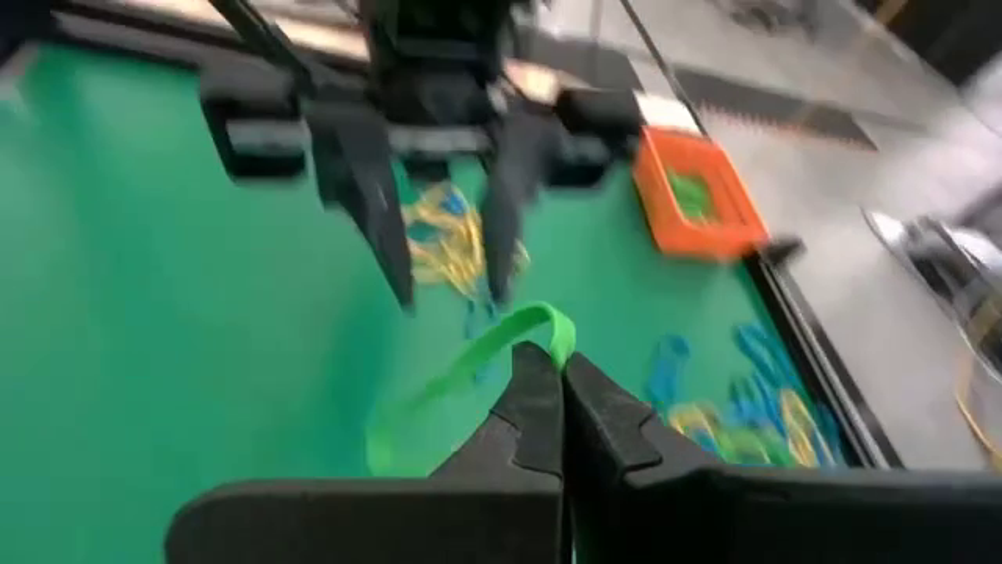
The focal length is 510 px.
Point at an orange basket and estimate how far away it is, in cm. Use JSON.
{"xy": [717, 237], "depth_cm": 51.7}
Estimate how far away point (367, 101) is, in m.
0.21
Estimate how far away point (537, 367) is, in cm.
9.5
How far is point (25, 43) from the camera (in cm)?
43.3
